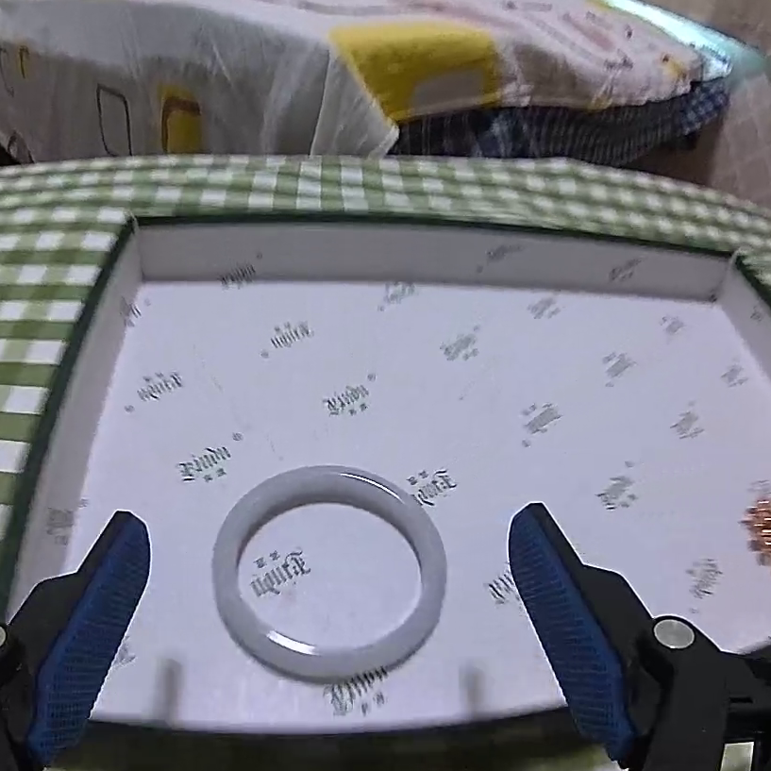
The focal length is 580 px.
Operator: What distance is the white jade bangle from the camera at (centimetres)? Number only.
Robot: 18.3
